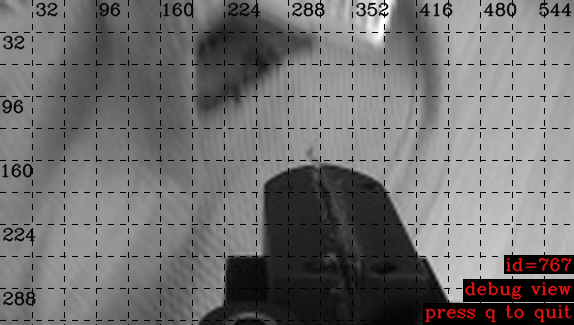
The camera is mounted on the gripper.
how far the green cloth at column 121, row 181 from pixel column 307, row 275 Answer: Straight line: 9.0 centimeters.
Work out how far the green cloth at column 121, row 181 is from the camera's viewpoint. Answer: Somewhere near 15.5 centimeters.
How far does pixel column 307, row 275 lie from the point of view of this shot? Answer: Around 7.6 centimeters.
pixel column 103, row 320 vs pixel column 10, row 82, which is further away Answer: My answer is pixel column 10, row 82.
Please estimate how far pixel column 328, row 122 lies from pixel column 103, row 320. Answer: 8.0 centimeters or so.
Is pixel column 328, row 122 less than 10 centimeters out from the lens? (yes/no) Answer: No.
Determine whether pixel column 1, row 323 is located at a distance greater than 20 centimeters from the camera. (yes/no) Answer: No.
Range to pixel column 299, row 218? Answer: Maybe 8.8 centimeters.
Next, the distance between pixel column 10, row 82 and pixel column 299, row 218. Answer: Somewhere around 10.1 centimeters.
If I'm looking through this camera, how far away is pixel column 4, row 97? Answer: Pixel column 4, row 97 sits about 15.5 centimeters away.
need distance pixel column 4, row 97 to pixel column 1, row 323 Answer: About 5.4 centimeters.
